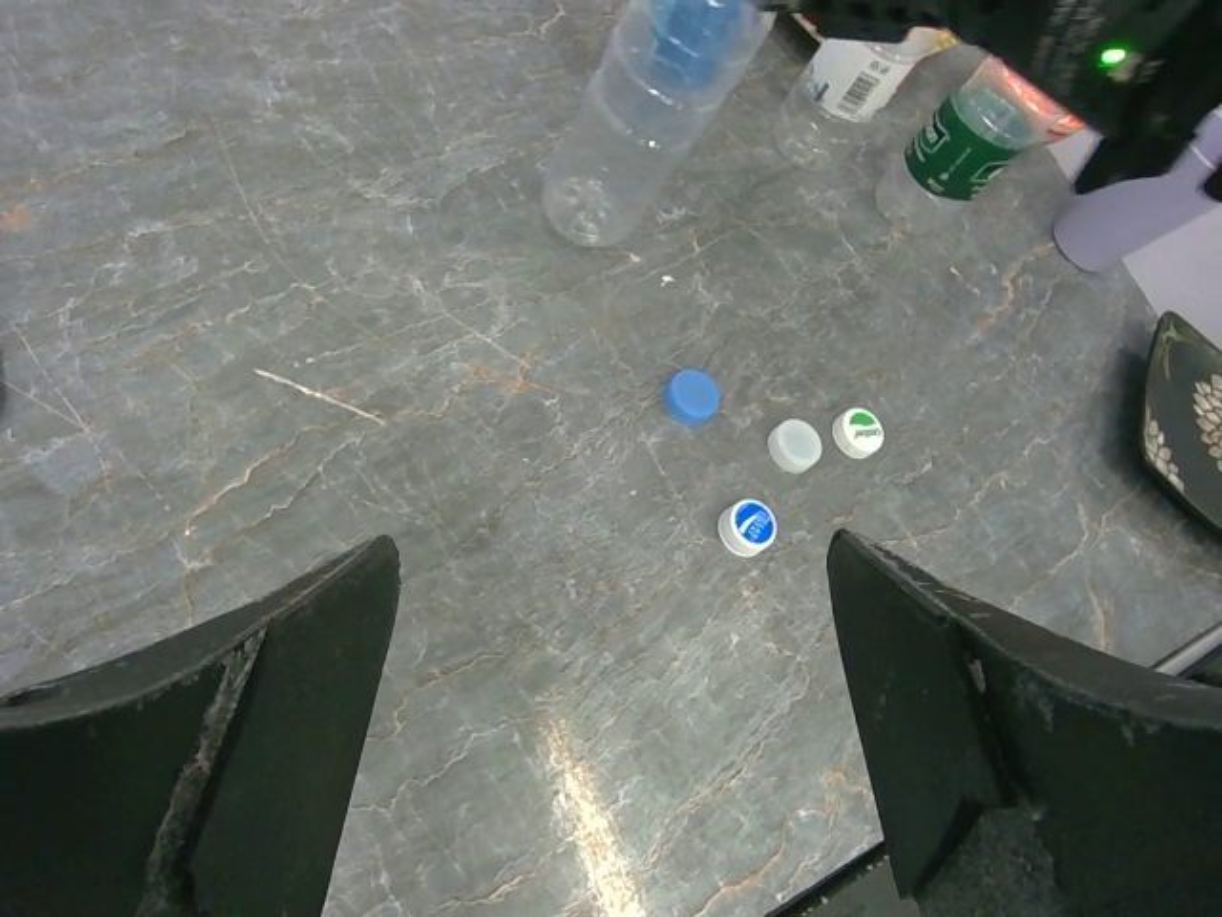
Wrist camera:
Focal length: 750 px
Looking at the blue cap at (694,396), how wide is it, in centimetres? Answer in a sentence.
To fit around the blue cap at (694,396), the fingers should spread 3.3 centimetres.
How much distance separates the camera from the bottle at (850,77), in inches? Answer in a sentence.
The bottle at (850,77) lies at roughly 20.1 inches from the camera.
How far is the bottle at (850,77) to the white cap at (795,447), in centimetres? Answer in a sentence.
The vector from the bottle at (850,77) to the white cap at (795,447) has a length of 26.6 centimetres.
